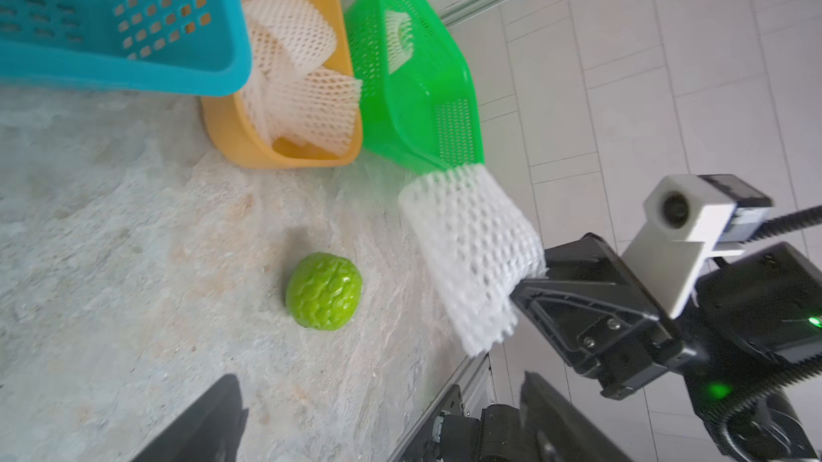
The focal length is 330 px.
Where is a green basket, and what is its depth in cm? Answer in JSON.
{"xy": [418, 100], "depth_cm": 67.5}
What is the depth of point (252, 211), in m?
0.314
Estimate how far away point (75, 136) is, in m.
0.211
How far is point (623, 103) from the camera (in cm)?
63.8
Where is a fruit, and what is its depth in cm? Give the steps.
Position in the image: (323, 295)
Endpoints: (289, 282), (359, 302)
Size in the image = √((359 - 289)² + (302 - 282)²) = 73 px
Physical size ≈ 6.7 cm
Distance from the camera = focal length · physical size / size in the image = 330 · 6.7 / 73 = 30.3 cm
